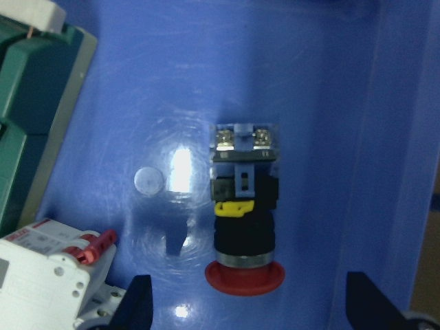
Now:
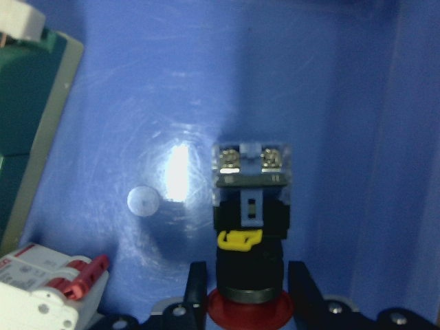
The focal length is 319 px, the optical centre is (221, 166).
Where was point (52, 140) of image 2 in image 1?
[67, 124]
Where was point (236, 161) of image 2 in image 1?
[231, 139]
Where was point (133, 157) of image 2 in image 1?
[139, 140]
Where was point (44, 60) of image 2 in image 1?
[64, 51]
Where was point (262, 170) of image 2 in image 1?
[254, 148]
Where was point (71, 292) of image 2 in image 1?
[84, 257]
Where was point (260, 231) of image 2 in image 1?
[252, 201]
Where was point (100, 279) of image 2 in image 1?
[109, 250]
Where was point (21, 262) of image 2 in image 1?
[38, 233]
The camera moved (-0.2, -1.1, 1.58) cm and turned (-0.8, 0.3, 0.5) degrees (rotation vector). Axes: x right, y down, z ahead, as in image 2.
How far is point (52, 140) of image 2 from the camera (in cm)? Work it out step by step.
Same point in image 1: (67, 124)
Lens distortion: small
Corrected for the turn = (67, 124) rotated by (0.8, -0.3, -0.5) degrees = (64, 121)
Parallax in y = 121 − 140 = -19 px
Pixels from centre = 121 − 166 = -45 px
Depth = (focal length × move down − pixels from centre × move ahead) / parallax = (319 × (-1.1) − (-45) × 1.58) / (-19) = (-350.9 − (-71.1)) / (-19) = -279.8 / (-19) = 14.7 cm
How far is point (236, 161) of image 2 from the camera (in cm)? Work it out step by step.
Same point in image 1: (231, 139)
Lens distortion: small
Corrected for the turn = (231, 139) rotated by (0.8, -0.3, -0.5) degrees = (229, 134)
Parallax in y = 134 − 161 = -27 px
Pixels from centre = 134 − 166 = -32 px
Depth = (focal length × move down − pixels from centre × move ahead) / parallax = (319 × (-1.1) − (-32) × 1.58) / (-27) = (-350.9 − (-50.56)) / (-27) = -300.34 / (-27) = 11.1 cm
